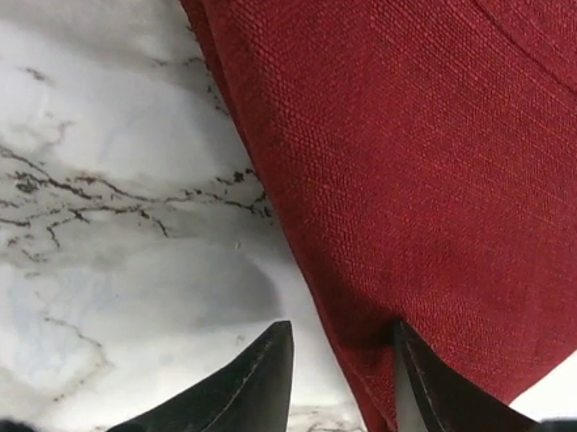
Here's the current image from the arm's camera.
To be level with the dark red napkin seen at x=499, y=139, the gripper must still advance 4.4cm.
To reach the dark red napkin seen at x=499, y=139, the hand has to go right.
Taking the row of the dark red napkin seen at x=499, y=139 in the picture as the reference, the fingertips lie below it.
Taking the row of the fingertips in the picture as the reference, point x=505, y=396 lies below it.
